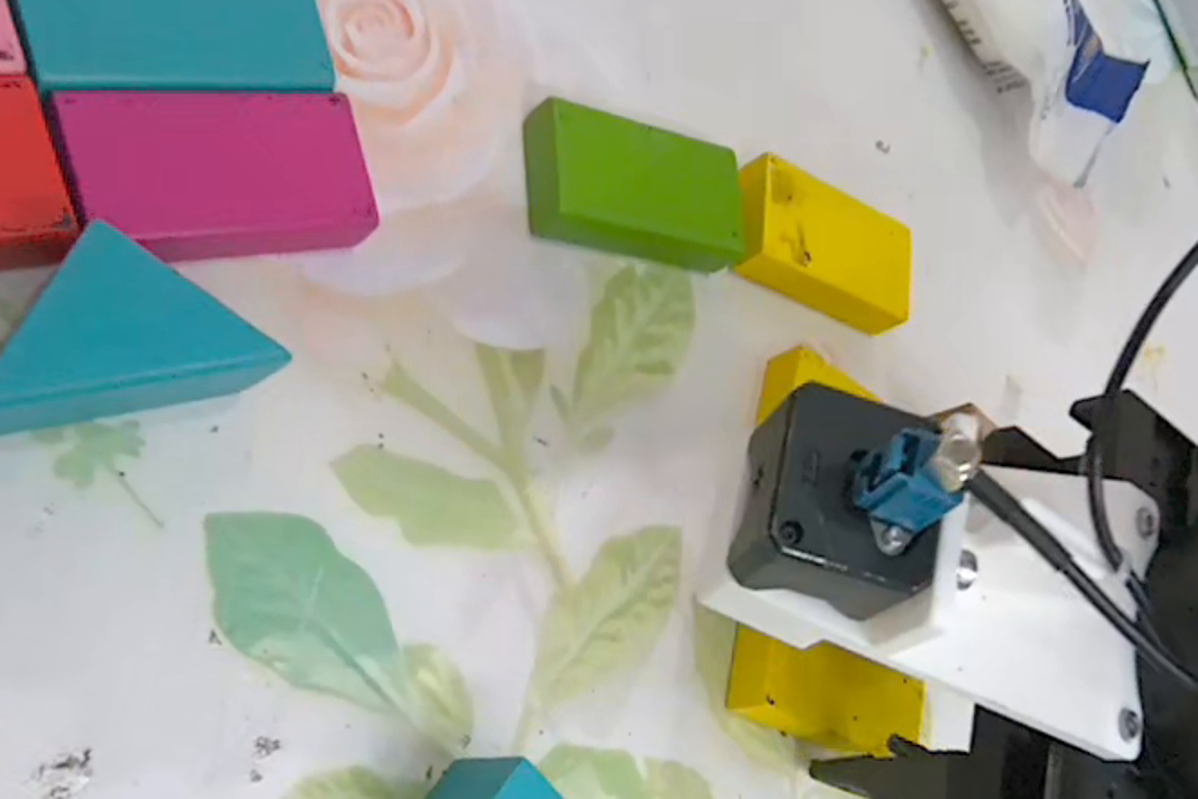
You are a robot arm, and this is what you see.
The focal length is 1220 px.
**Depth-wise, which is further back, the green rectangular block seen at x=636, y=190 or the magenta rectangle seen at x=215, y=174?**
the green rectangular block

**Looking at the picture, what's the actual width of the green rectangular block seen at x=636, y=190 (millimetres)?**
about 33 millimetres

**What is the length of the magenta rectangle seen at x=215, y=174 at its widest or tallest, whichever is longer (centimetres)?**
about 5.8 centimetres

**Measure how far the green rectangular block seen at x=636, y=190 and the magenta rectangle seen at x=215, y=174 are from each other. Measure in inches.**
about 4.2 inches

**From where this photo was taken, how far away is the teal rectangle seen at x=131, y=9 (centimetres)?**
about 23.9 centimetres

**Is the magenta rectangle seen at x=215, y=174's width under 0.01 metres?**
no

